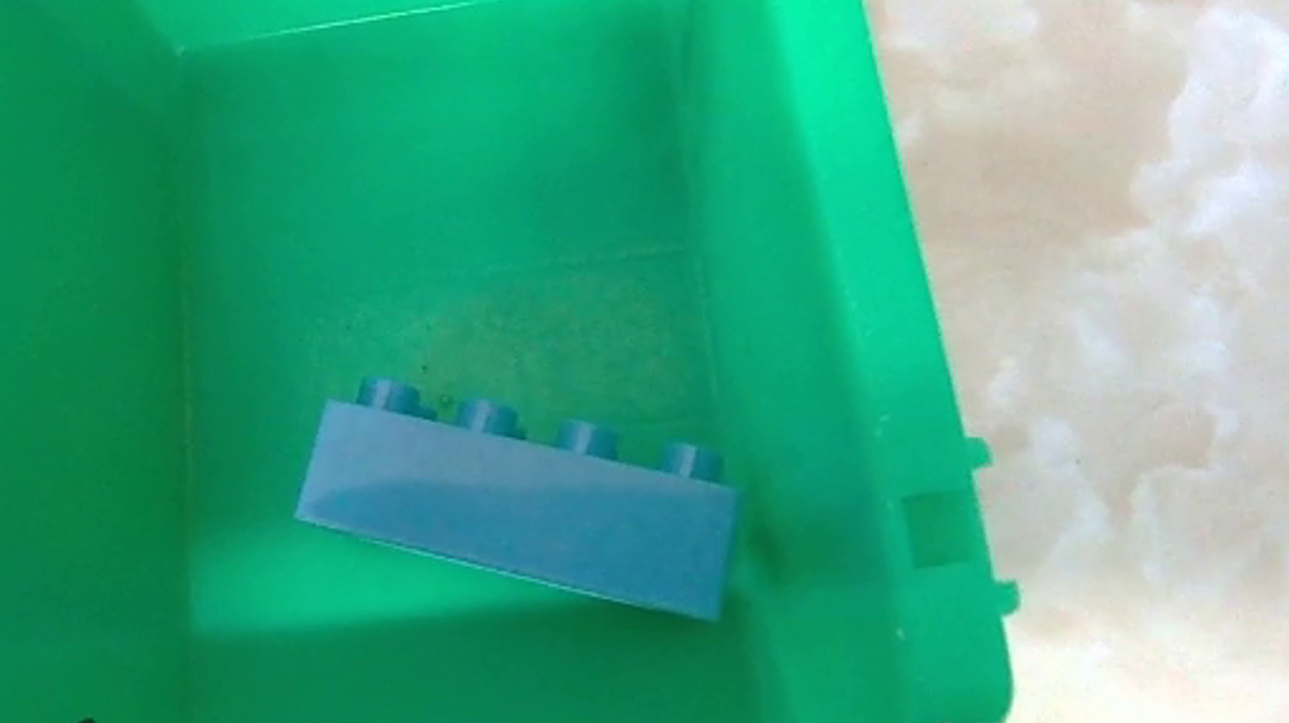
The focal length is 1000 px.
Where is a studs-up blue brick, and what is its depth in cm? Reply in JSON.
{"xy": [567, 516], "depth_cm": 14.3}
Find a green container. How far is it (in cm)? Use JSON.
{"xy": [254, 99], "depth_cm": 19.9}
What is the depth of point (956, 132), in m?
0.182
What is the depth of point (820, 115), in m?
0.105
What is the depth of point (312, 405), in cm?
18.5
